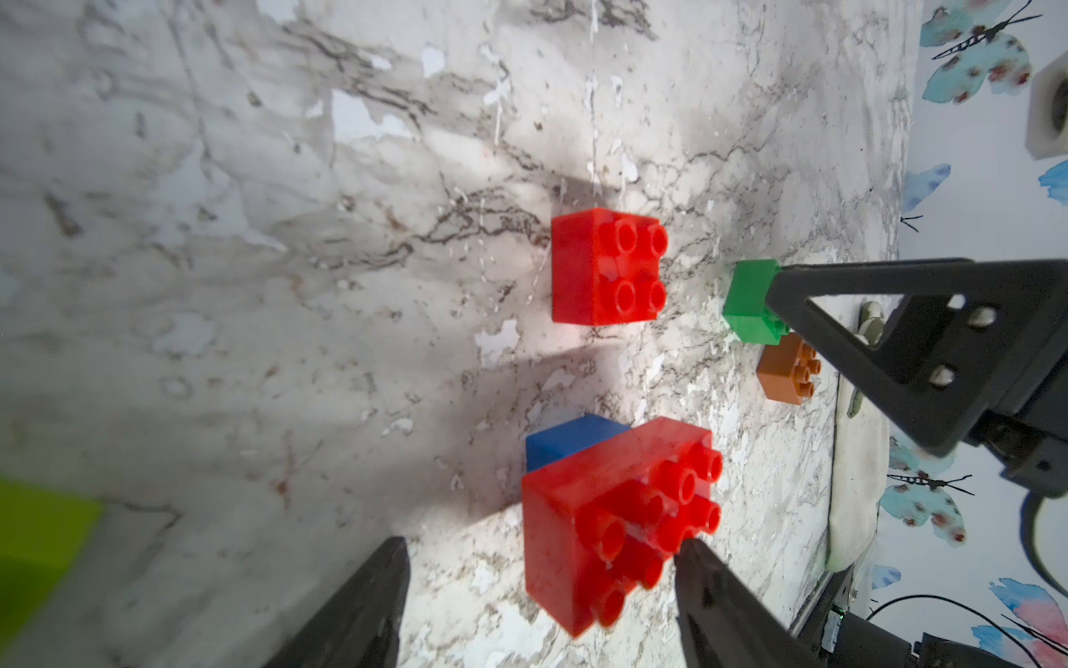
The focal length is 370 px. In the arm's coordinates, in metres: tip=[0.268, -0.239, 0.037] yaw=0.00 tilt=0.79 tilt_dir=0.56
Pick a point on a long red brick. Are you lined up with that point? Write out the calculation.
Long red brick: pixel (617, 519)
Where the gripper would land if lowered straight down: (539, 552)
Gap right in the image ≈ 0.008 m
Gap up in the image ≈ 0.013 m
Image right, in the arm's axes = (cos(yaw), sin(yaw)) = (cos(0.00), sin(0.00)) = (1.000, 0.000)
Image up, in the arm's axes = (-sin(yaw), cos(yaw)) = (0.000, 1.000)
Move = gap right · image right + gap up · image up = 0.008 · (1.000, 0.000) + 0.013 · (0.000, 1.000) = (0.008, 0.013) m
Goal = tip + move = (0.268, -0.239) + (0.008, 0.013) = (0.276, -0.226) m
Distance to move = √(0.008² + 0.013²) = 0.015 m
Lined up (within 0.02 m)? 0.015 < 0.02, so yes
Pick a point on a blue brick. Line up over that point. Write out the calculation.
Blue brick: pixel (572, 442)
Where the gripper would land if lowered straight down: (539, 552)
Gap right in the image ≈ 0.022 m
Gap up in the image ≈ 0.019 m
Image right, in the arm's axes = (cos(yaw), sin(yaw)) = (cos(0.00), sin(0.00)) = (1.000, 0.000)
Image up, in the arm's axes = (-sin(yaw), cos(yaw)) = (0.000, 1.000)
Move = gap right · image right + gap up · image up = 0.022 · (1.000, 0.000) + 0.019 · (0.000, 1.000) = (0.022, 0.019) m
Goal = tip + move = (0.268, -0.239) + (0.022, 0.019) = (0.290, -0.220) m
Distance to move = √(0.022² + 0.019²) = 0.029 m
Lined up to begin with (within 0.02 m)? 0.029 ≥ 0.02, so no
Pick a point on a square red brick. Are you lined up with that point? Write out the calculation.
Square red brick: pixel (603, 266)
Where the gripper would land if lowered straight down: (539, 552)
Gap right in the image ≈ 0.026 m
Gap up in the image ≈ 0.069 m
Image right, in the arm's axes = (cos(yaw), sin(yaw)) = (cos(0.00), sin(0.00)) = (1.000, 0.000)
Image up, in the arm's axes = (-sin(yaw), cos(yaw)) = (0.000, 1.000)
Move = gap right · image right + gap up · image up = 0.026 · (1.000, 0.000) + 0.069 · (0.000, 1.000) = (0.026, 0.069) m
Goal = tip + move = (0.268, -0.239) + (0.026, 0.069) = (0.294, -0.170) m
Distance to move = √(0.026² + 0.069²) = 0.074 m
Lined up (within 0.02 m)? 0.074 ≥ 0.02, so no
